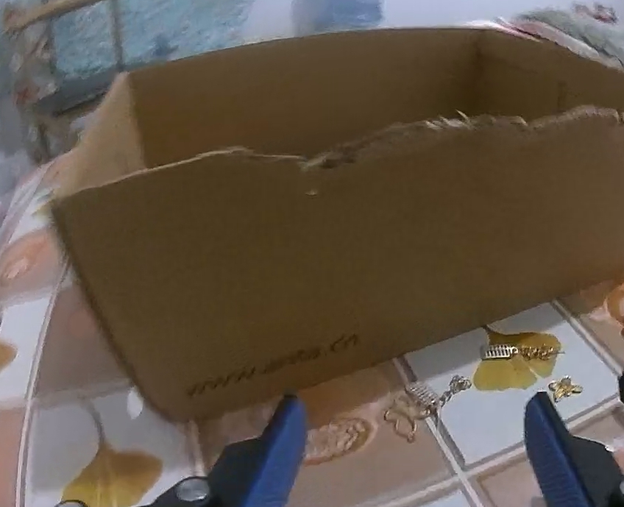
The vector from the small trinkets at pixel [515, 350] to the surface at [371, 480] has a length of 9.3 centimeters.
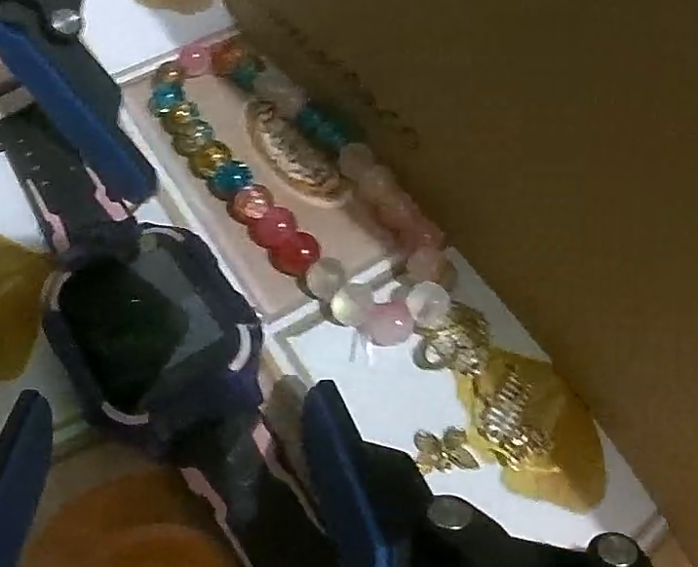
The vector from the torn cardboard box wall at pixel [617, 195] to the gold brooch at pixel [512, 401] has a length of 5.5 centimeters.
